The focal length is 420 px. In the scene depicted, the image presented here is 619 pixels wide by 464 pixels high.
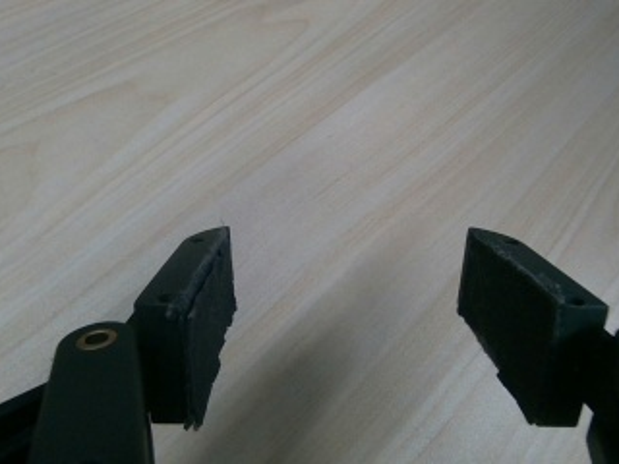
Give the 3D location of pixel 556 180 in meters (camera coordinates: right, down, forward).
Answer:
(0.106, -0.022, 0.180)

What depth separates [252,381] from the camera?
133mm

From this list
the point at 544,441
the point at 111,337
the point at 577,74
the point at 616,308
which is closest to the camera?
the point at 111,337

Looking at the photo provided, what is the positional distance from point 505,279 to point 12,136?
0.178 meters

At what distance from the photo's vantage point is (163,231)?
5.95 inches

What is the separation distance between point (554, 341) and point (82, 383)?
74mm

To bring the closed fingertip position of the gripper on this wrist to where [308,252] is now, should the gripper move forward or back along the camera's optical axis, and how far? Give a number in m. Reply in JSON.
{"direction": "forward", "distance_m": 0.040}

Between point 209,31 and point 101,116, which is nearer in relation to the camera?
point 101,116

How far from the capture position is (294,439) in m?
0.127

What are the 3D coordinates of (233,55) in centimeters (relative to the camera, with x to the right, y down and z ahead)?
(-3.5, -8.1, 19.1)

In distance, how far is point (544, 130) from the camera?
19.1 centimetres

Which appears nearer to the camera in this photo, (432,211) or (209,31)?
(432,211)

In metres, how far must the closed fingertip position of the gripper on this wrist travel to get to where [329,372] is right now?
0.044

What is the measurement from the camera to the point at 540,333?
74 millimetres

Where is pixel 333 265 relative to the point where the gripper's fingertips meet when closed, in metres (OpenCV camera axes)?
(-0.001, 0.005, 0.039)

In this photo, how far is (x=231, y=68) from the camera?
0.187 meters

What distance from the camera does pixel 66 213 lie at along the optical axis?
0.150 meters

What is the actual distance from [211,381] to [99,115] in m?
0.133

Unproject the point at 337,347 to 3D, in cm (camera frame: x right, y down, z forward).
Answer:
(0.9, 3.8, 14.0)

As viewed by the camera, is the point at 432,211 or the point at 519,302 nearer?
the point at 519,302

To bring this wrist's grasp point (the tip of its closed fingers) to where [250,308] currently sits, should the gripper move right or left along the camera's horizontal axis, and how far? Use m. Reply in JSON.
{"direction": "left", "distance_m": 0.030}

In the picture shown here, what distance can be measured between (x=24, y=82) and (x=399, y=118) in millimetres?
159

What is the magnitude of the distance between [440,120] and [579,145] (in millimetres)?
66

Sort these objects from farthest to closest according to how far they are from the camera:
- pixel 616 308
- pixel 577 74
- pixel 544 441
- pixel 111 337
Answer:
1. pixel 577 74
2. pixel 616 308
3. pixel 544 441
4. pixel 111 337

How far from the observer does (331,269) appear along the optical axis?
15.2cm

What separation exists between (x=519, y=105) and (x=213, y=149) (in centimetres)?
14.3

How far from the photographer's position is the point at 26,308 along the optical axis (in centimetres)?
13.5
